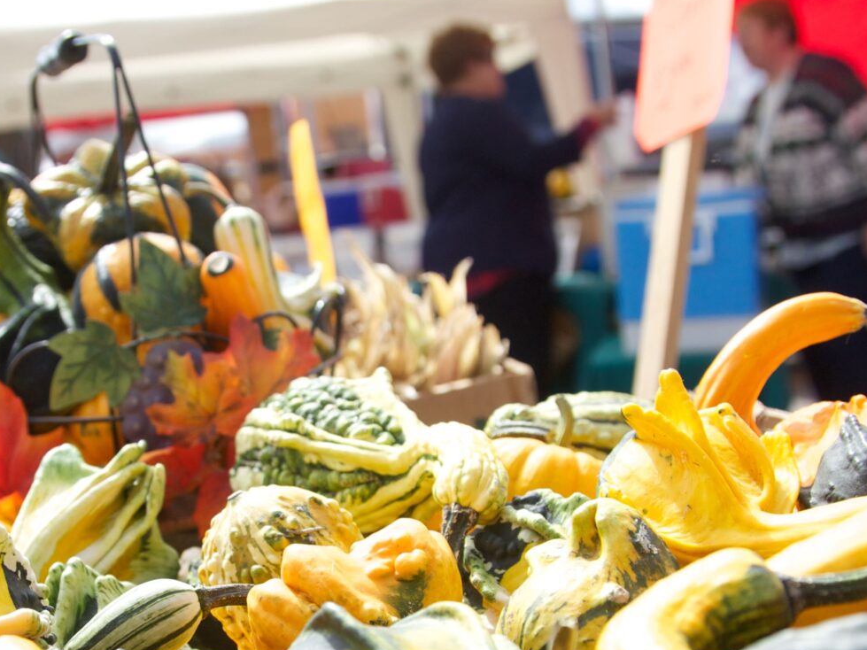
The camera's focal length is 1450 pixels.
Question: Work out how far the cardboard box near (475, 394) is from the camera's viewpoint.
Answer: 158 cm.

